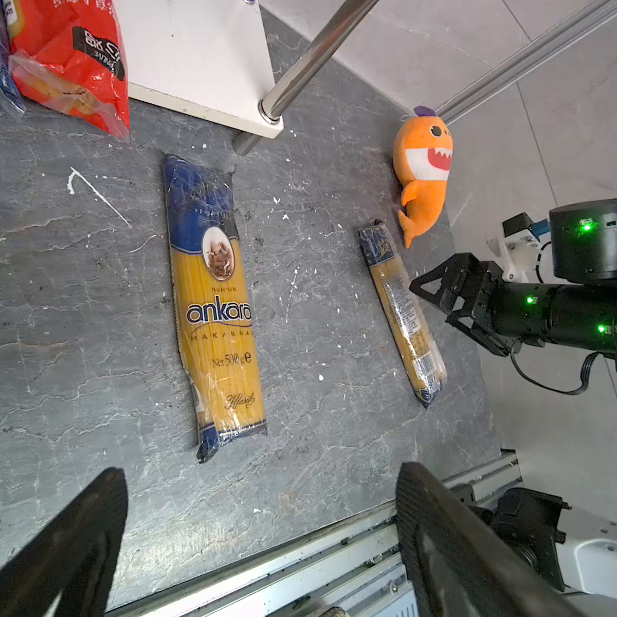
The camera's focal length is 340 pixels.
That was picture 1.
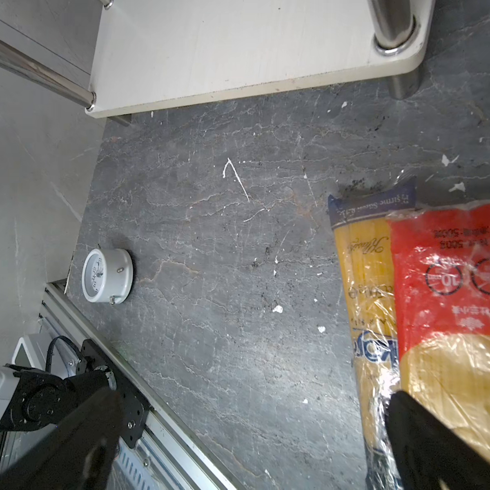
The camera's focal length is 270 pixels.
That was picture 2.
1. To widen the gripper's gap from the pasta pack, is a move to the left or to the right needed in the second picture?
Left
